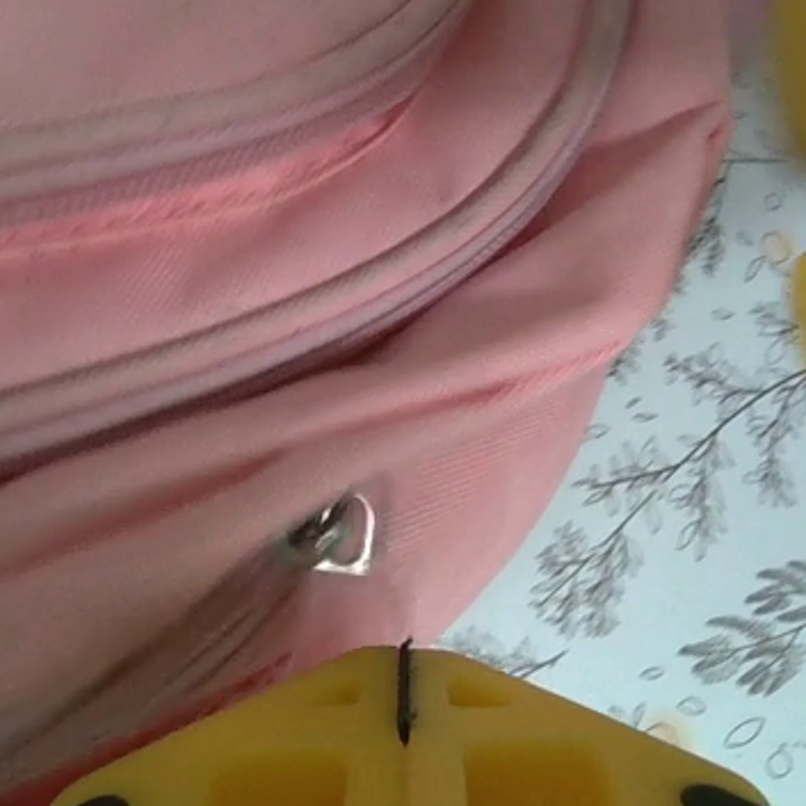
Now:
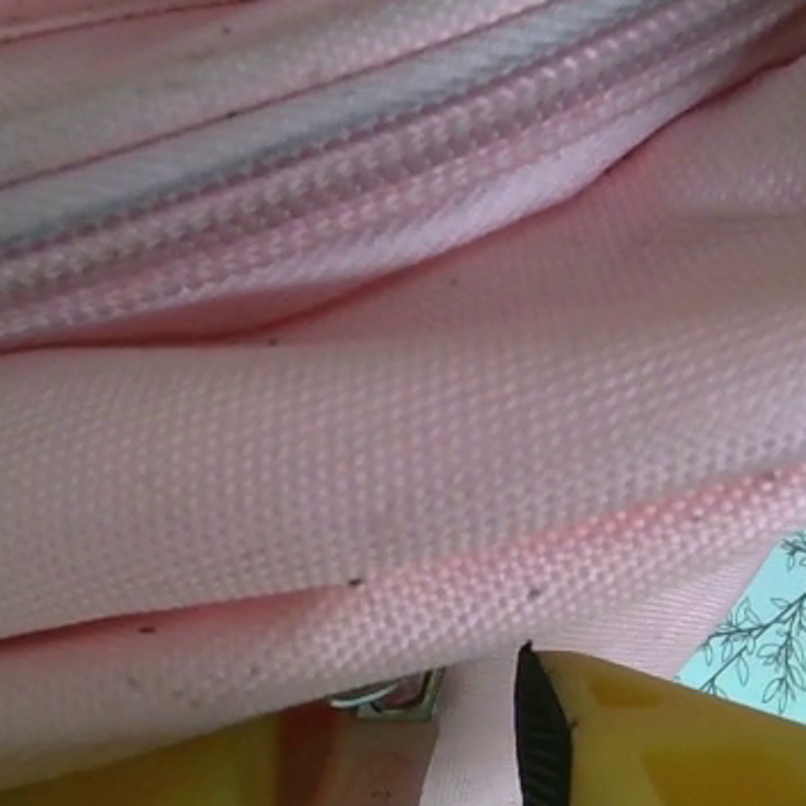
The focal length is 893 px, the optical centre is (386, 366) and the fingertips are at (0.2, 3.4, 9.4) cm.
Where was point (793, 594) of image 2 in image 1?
[704, 430]
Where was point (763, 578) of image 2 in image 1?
[667, 415]
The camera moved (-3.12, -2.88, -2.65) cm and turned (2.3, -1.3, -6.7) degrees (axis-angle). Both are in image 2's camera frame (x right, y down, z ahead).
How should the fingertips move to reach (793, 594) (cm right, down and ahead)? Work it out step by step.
In image 1: (704, 430)
Lens distortion: small
With the camera's turn undone = (704, 430) rotated by (-2.3, 1.3, 6.7) degrees = (717, 505)
Parallax in y = 505 - 594 = -89 px
Pixels from centre = 505 - 366 = 139 px
Depth = (focal length × move down - pixels from centre × move ahead) / parallax = (893 × (-2.88) - 139 × (-2.65)) / (-89) = (-2571.84 - (-368.35)) / (-89) = -2203.49 / (-89) = 24.8 cm
Right of the camera ≈ 11.4 cm
Down from the camera ≈ 6.4 cm
Offset = (right, down, depth) - fingertips = (11.4, 6.4, 24.8) - (0.2, 3.4, 9.4) = (11.2, 3.0, 15.4) cm
Would closing now pinch that exact spot? no
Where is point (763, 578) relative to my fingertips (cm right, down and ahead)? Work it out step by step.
In image 1: (667, 415)
Lens distortion: small
With the camera's turn undone = (667, 415) rotated by (-2.3, 1.3, 6.7) degrees = (681, 486)
Parallax in y = 486 - 578 = -92 px
Pixels from centre = 486 - 366 = 120 px
Depth = (focal length × move down - pixels from centre × move ahead) / parallax = (893 × (-2.88) - 120 × (-2.65)) / (-92) = (-2571.84 - (-318)) / (-92) = -2253.84 / (-92) = 24.5 cm
Right of the camera = (x - centre x) × depth / focal length = (763 - 386) × 24.5 / 893 = 10.3 cm
Down from the camera = (y - centre y) × depth / focal length = (578 - 366) × 24.5 / 893 = 5.8 cm
Offset = (right, down, depth) - fingertips = (10.3, 5.8, 24.5) - (0.2, 3.4, 9.4) = (10.1, 2.4, 15.1) cm
Would closing now pinch that exact spot? no
